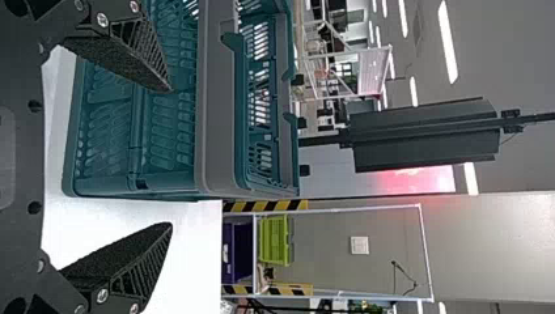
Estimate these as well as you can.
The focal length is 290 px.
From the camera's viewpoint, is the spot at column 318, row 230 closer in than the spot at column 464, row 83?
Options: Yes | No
Yes
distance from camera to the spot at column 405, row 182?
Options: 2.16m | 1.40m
2.16m
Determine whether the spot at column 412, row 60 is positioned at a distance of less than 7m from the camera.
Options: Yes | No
Yes
